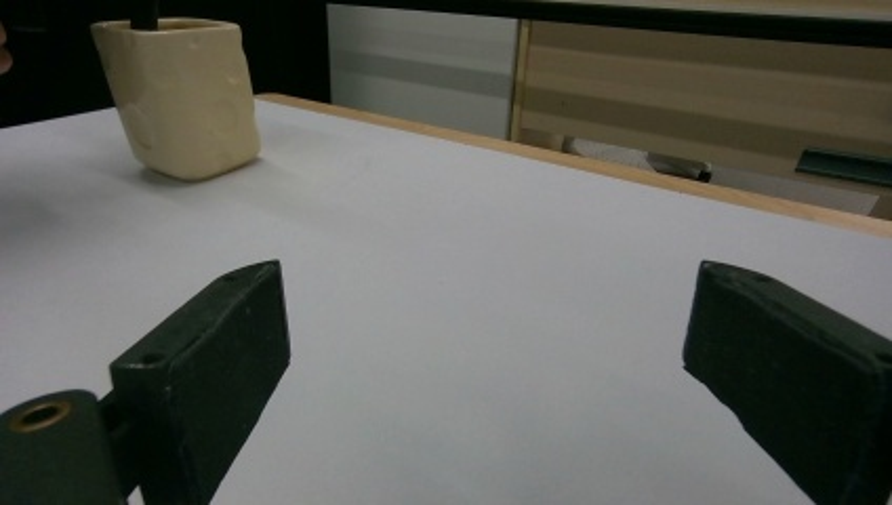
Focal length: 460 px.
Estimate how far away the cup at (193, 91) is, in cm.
34.8
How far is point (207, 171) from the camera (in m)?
0.365
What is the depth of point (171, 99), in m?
0.327
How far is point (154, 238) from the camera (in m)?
0.291
